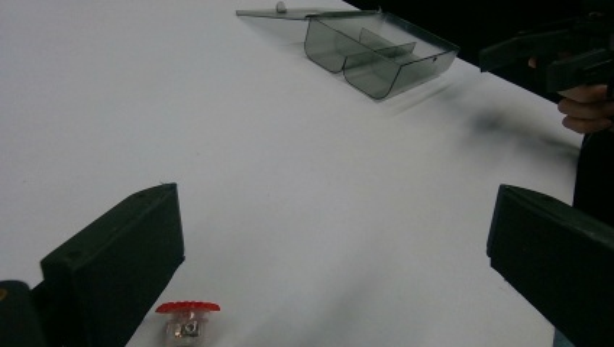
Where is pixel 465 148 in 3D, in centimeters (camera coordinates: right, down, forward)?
(16.1, -2.6, 31.9)

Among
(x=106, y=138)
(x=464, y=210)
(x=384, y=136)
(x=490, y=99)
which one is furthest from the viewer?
(x=490, y=99)

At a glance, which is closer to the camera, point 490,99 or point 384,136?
point 384,136

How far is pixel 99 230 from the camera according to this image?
0.209ft

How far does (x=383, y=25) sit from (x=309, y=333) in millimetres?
453

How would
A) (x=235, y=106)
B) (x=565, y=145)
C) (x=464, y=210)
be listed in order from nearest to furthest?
(x=464, y=210) < (x=235, y=106) < (x=565, y=145)

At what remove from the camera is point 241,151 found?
8.99 inches

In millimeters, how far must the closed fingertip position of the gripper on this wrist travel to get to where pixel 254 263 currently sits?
78

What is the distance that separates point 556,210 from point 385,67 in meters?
0.27

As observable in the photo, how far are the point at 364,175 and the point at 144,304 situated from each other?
19.4 centimetres

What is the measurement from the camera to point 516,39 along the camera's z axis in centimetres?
32.2

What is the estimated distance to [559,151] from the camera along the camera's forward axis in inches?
14.60

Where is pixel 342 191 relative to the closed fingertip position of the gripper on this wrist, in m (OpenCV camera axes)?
(0.016, 0.005, 0.111)

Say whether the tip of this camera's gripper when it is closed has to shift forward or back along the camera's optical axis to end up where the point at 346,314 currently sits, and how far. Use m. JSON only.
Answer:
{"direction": "forward", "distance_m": 0.047}

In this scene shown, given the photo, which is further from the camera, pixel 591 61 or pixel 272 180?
pixel 591 61

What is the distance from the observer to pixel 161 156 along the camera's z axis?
8.05 inches

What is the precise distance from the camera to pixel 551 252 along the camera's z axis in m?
0.07

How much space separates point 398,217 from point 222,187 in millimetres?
122

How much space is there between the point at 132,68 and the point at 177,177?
136 millimetres

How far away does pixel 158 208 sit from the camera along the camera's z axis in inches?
3.00

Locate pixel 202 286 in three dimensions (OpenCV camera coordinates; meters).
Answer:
(-0.051, 0.055, 0.152)

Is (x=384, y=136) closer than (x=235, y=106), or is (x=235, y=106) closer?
(x=235, y=106)

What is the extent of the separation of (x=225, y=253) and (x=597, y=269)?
5.83 inches

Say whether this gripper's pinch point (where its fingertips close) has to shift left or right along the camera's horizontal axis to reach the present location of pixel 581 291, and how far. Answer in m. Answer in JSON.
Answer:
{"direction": "right", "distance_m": 0.047}

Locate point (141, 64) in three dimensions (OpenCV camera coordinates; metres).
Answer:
(-0.147, -0.097, 0.276)

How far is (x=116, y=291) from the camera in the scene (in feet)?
0.20

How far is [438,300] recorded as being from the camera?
18.0 centimetres
